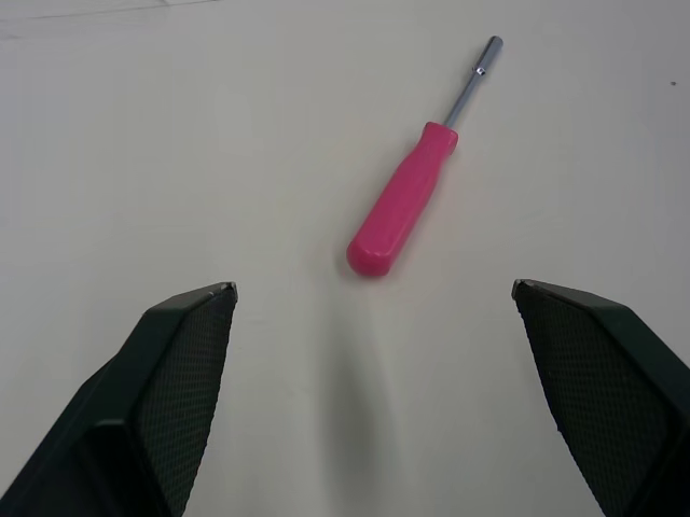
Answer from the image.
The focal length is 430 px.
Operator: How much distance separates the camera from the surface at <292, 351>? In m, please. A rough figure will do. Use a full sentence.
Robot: By my estimate, the surface at <292, 351> is 0.17m from the camera.
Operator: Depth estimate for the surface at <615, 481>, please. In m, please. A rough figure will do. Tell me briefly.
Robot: The surface at <615, 481> appears at a camera distance of 0.07m.
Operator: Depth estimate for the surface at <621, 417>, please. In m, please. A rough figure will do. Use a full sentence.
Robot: In camera coordinates, the surface at <621, 417> has a depth of 0.06m.
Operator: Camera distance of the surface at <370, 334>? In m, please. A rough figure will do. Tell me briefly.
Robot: The surface at <370, 334> is at a depth of 0.18m.
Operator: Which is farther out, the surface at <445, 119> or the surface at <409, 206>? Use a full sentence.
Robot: Comparing the surface at <445, 119> with the surface at <409, 206>, the object at greater depth is the surface at <445, 119>.
